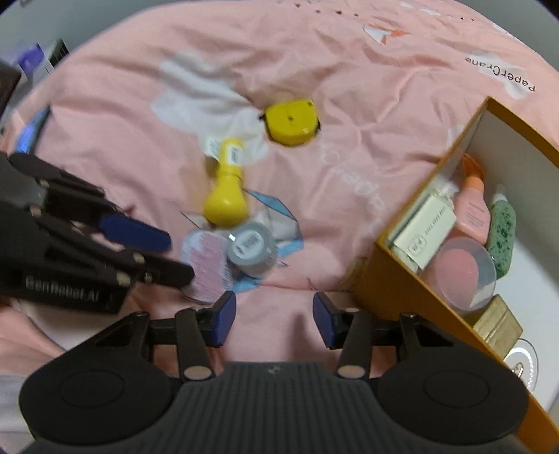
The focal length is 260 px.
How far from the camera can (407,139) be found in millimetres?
247

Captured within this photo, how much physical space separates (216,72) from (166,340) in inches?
10.41

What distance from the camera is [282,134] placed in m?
0.250

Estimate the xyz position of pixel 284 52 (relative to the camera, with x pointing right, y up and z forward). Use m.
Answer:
(0.008, 0.218, 0.255)

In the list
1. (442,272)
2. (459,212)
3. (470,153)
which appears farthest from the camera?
(470,153)

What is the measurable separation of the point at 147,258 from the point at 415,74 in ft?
1.248

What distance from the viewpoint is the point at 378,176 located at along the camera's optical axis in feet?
0.772

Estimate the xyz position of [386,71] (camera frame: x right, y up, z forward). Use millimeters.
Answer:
(144, 217, 274)

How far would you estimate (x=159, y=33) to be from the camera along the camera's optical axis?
0.201 m

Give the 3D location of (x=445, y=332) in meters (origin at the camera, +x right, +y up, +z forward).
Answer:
(0.057, -0.033, 0.072)

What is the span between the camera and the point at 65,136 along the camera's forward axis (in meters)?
0.157

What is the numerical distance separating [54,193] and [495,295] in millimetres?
313

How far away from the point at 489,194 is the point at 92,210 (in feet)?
1.206

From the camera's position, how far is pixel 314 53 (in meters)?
0.275

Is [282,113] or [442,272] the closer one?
[442,272]

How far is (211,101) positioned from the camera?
0.247 meters

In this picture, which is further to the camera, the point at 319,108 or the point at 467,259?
the point at 319,108

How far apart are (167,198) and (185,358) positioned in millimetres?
164

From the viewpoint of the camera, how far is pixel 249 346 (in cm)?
18.3

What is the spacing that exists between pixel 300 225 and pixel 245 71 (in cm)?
18.0

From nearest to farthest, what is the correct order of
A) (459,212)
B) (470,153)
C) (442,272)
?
1. (442,272)
2. (459,212)
3. (470,153)

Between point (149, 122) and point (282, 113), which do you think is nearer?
point (149, 122)

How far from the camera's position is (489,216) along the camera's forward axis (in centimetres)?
19.0
